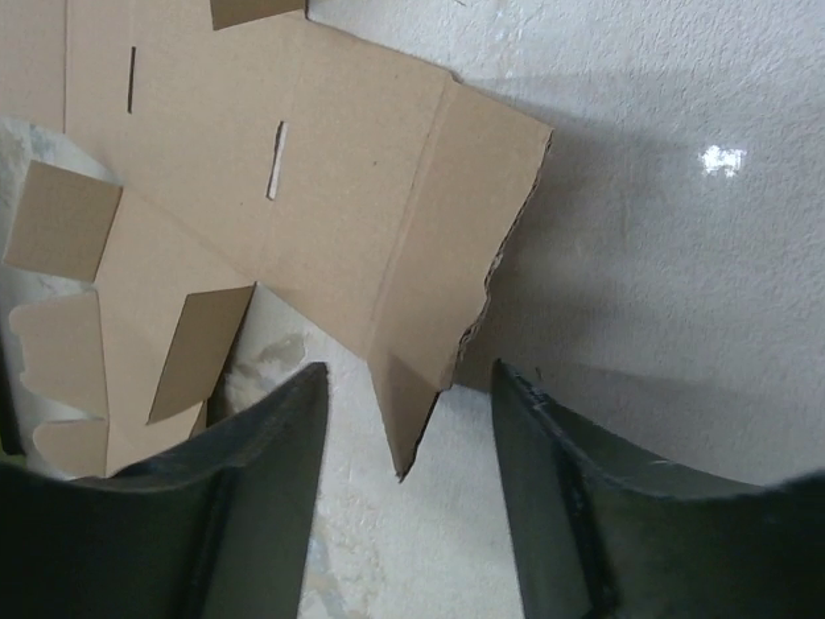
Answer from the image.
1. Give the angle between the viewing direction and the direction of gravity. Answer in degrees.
37
